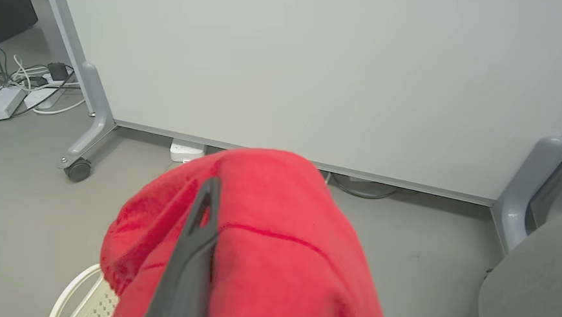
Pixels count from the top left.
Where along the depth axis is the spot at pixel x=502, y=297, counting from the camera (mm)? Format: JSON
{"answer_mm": 412}

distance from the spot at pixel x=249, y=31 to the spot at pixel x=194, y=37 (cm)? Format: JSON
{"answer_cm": 11.7}

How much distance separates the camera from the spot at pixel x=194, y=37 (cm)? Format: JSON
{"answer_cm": 61.1}

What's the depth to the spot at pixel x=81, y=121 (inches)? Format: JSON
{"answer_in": 36.6}

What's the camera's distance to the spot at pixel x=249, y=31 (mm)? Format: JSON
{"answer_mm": 578}

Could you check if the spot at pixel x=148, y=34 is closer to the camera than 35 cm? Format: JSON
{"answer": false}

